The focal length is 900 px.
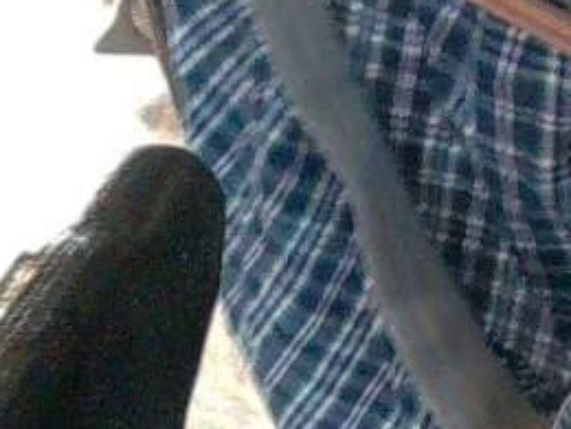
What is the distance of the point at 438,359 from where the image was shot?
0.290m

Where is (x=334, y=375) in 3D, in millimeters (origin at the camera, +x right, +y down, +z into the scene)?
(18, 57, 320)

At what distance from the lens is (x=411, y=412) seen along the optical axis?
0.311 meters

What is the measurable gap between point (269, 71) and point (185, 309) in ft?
0.633

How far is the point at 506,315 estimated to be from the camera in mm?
285

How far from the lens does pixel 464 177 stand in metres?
0.274

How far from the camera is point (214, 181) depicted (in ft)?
0.347

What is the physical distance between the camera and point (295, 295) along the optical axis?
31.5 centimetres

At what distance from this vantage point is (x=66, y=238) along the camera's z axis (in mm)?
81

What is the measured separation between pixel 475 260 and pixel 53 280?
0.735 ft

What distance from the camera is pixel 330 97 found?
27.9 cm

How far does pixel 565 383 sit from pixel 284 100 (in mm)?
128

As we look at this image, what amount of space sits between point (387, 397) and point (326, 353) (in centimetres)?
2.7

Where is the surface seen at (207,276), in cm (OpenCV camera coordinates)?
(-0.8, 0.7, 10.0)

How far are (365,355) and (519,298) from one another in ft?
0.201

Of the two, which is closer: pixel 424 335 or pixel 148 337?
pixel 148 337

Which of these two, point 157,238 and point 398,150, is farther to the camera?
point 398,150

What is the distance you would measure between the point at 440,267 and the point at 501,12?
0.097 m

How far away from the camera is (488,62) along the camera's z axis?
0.810 ft

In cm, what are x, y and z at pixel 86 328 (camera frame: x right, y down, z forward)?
(-1.5, 0.9, 7.3)
